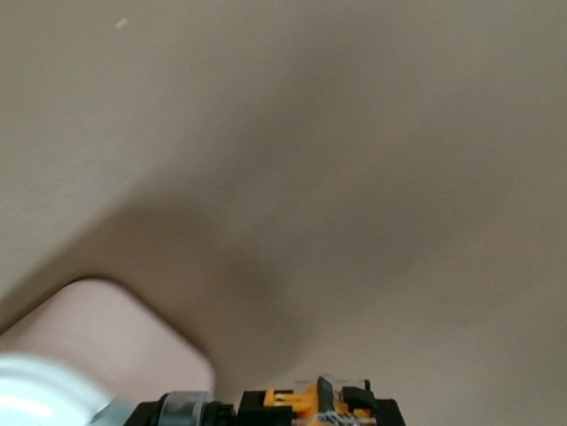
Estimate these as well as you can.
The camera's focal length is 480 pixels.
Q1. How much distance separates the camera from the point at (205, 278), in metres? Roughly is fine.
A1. I'd say 0.48m.

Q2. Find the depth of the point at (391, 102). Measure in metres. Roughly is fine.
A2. Around 0.37m.

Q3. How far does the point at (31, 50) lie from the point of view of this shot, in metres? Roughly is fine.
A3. 0.38m.

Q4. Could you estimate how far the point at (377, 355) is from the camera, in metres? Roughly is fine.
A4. 0.51m, roughly.

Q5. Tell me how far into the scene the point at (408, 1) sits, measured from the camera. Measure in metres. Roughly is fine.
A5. The point at (408, 1) sits about 0.34m away.

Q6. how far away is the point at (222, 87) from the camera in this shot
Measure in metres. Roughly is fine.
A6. About 0.38m.

